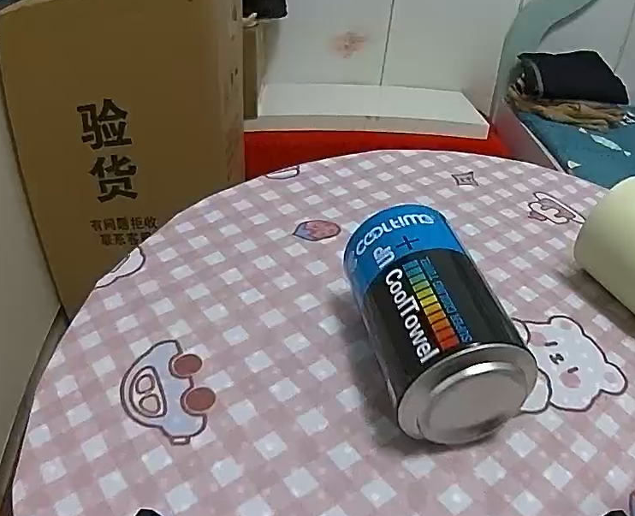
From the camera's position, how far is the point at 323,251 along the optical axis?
35.5 cm

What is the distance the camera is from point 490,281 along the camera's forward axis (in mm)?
334

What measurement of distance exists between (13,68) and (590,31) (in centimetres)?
163.3

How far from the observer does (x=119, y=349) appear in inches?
11.02

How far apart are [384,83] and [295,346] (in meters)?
1.527

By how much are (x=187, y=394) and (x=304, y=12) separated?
1.506 meters

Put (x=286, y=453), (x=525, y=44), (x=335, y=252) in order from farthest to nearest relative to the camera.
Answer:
(x=525, y=44) > (x=335, y=252) > (x=286, y=453)

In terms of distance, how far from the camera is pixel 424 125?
1.415 metres

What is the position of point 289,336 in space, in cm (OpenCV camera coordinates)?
(-1.5, 4.3, 28.9)

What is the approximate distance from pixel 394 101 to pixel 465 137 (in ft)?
0.792

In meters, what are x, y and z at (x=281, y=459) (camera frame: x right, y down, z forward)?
(-0.018, 0.089, 0.225)

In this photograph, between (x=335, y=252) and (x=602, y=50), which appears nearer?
(x=335, y=252)

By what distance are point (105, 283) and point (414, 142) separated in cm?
121.0

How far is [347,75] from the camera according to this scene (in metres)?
1.641

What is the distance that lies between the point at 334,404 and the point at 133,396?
104 mm

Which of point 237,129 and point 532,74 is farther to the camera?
point 532,74

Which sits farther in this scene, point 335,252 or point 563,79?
point 563,79

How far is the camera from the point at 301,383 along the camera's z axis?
10.29 inches

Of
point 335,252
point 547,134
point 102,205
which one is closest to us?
point 335,252

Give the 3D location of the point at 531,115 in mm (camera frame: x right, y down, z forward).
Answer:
(608, -444, 1432)

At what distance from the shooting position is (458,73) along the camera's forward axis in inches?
64.24

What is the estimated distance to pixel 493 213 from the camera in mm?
404

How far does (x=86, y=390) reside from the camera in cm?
25.6
